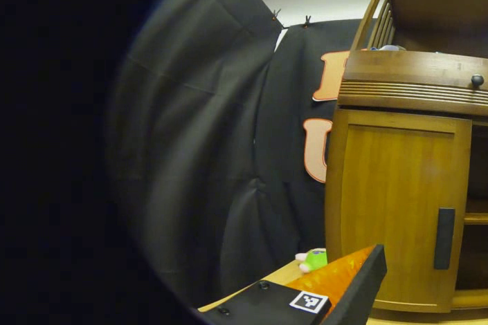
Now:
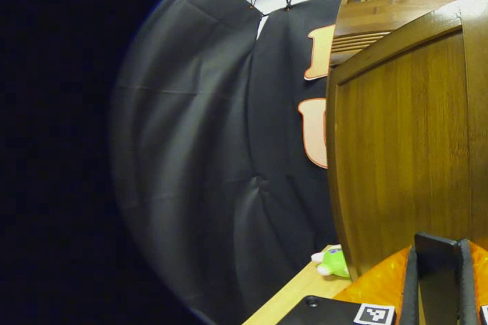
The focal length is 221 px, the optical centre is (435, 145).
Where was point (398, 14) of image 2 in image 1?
[394, 68]
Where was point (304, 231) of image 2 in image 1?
[291, 233]
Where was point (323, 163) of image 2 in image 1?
[319, 177]
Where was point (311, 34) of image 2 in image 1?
[324, 57]
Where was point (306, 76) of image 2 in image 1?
[315, 97]
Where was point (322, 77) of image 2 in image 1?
[330, 101]
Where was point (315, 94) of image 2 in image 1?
[320, 115]
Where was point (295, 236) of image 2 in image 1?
[281, 236]
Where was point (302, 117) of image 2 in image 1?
[306, 134]
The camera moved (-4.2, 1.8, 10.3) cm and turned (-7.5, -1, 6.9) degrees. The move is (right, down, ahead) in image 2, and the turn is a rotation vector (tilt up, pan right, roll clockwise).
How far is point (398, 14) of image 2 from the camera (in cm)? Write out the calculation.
In image 1: (394, 68)
Lens distortion: too large to triangulate
Estimated depth ≈ 29.5 cm
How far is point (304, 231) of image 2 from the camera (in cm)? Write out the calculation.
In image 1: (291, 233)
Lens distortion: too large to triangulate
Estimated depth ≈ 83.8 cm
